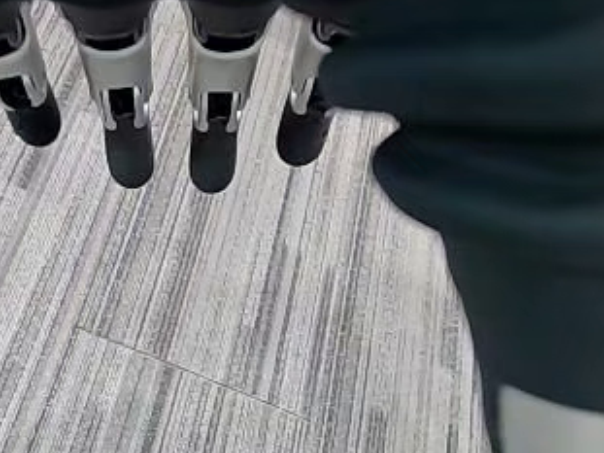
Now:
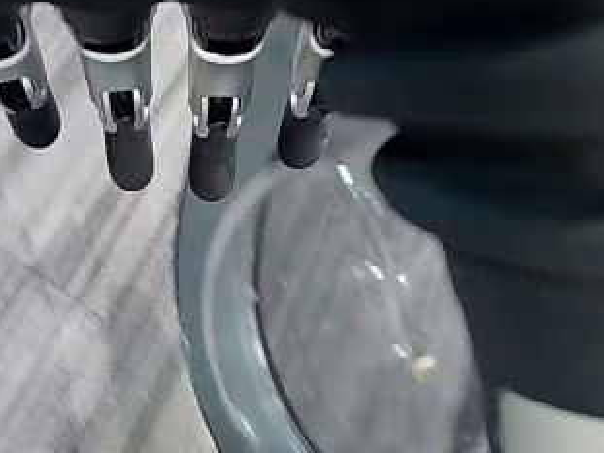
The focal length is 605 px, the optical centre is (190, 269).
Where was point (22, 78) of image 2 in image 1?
on the gripper
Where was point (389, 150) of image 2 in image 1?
on the gripper
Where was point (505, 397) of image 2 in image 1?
on the gripper
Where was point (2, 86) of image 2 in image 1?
on the gripper
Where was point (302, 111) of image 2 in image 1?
on the gripper
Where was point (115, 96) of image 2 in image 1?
on the gripper
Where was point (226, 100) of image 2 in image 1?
on the gripper
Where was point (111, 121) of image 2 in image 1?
on the gripper
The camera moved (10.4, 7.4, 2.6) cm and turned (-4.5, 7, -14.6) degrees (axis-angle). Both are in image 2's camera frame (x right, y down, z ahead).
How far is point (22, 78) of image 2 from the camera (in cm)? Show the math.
Same point in image 1: it moves with the camera, so can't triangulate
Depth ≈ 13.9 cm
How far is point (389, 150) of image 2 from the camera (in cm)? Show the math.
Same point in image 1: it moves with the camera, so can't triangulate
Depth ≈ 6.8 cm
